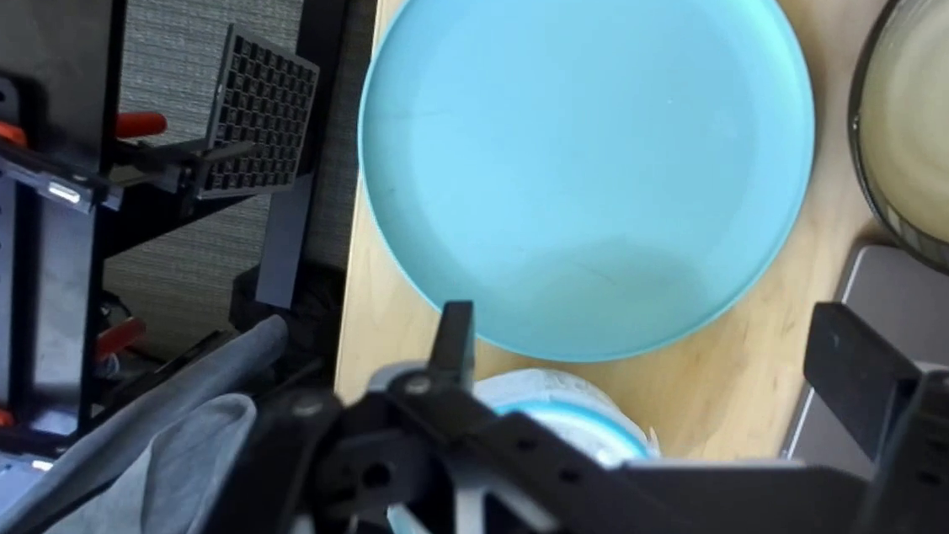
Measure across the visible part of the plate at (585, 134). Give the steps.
Physical size ≈ 27.0 cm
Edge pixels: (359, 155), (813, 155)
Size in pixels = 813 − 359 = 454 px
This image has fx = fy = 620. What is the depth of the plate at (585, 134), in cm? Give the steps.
Distance = focal length × physical size / size in pixels = 620 × 27.0 / 454 = 36.9 cm
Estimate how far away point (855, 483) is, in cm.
9.2
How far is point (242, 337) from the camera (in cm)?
60.4
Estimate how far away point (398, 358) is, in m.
0.423
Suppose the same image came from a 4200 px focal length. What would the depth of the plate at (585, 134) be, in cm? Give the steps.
Distance = focal length × physical size / size in pixels = 4200 × 27.0 / 454 = 249.8 cm
